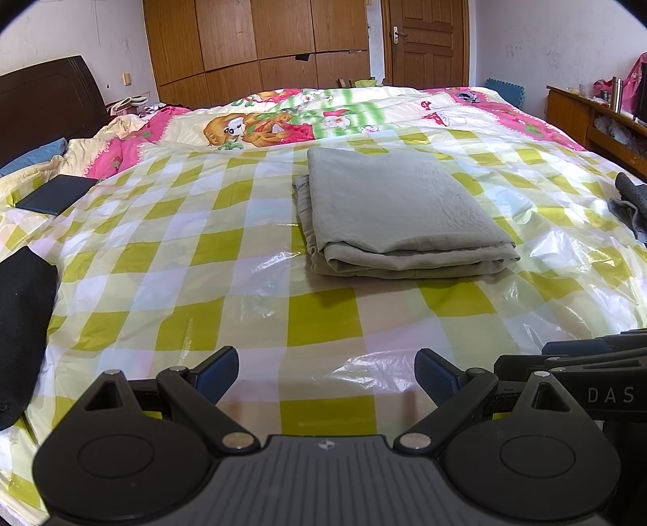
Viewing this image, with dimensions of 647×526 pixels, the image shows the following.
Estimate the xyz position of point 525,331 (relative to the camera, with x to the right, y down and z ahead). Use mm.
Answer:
(153, 40, 190)

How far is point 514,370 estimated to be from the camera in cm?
12.6

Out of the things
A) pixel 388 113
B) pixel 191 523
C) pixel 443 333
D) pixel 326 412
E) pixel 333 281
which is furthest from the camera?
pixel 388 113

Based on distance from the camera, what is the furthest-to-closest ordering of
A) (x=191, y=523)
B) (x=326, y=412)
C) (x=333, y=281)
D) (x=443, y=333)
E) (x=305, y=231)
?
(x=305, y=231), (x=333, y=281), (x=443, y=333), (x=326, y=412), (x=191, y=523)

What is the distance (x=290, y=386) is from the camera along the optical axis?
17.9 cm

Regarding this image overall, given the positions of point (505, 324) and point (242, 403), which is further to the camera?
point (505, 324)

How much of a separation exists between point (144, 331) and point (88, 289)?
0.138 metres

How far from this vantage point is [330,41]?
5.637 ft

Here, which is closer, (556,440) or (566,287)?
(556,440)

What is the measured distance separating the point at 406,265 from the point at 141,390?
0.206m

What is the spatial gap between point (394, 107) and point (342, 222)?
2.106 ft

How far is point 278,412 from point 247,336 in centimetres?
7.3

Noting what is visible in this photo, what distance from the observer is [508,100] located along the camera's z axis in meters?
1.889

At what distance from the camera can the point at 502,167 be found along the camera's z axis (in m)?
0.444

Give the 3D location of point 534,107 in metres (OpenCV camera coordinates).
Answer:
(1.648, -1.350, 1.638)

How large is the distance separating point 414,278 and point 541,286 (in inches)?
4.99

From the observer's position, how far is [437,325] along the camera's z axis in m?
0.201

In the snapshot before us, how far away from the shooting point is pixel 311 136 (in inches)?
24.30

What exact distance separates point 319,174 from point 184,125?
2.624 feet

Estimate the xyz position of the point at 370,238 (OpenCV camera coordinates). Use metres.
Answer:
(0.039, -0.034, 0.247)

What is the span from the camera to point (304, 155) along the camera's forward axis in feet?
1.721

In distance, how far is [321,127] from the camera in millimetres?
637

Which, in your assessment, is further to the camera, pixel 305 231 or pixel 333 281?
pixel 305 231
